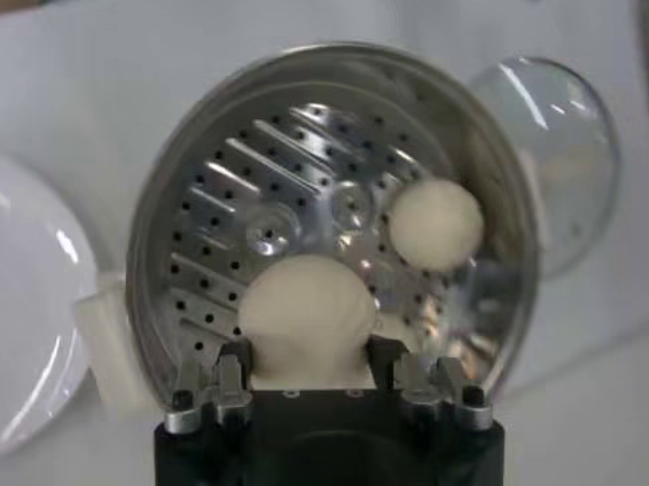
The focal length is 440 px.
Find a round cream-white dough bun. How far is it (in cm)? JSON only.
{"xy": [436, 214], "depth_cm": 34.2}
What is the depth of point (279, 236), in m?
0.351
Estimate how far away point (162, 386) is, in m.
0.267
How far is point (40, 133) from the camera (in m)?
0.431
